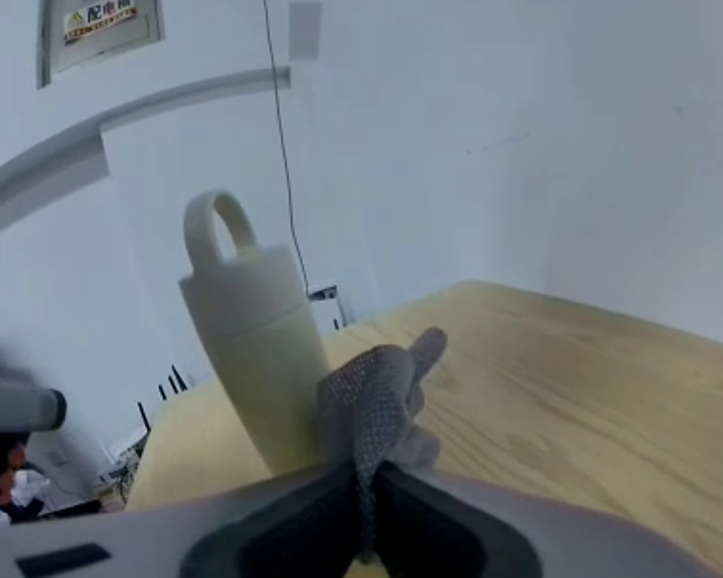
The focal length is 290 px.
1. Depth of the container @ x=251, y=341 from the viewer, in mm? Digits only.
120
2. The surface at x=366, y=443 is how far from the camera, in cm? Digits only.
9.4
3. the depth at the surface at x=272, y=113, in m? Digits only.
0.912
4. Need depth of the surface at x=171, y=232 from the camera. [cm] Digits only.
86.2
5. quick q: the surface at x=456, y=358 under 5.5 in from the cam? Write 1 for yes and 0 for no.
0
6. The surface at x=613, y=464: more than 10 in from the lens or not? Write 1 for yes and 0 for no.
0
